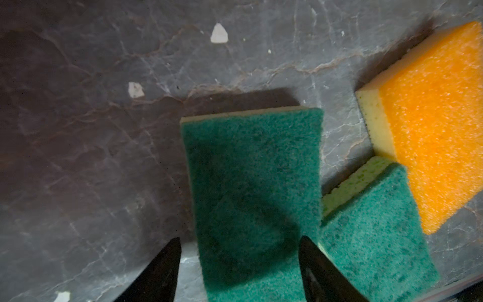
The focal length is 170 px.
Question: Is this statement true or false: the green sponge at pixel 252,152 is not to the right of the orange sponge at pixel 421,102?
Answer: true

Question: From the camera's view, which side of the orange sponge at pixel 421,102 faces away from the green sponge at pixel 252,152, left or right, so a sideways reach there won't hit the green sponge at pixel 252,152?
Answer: right

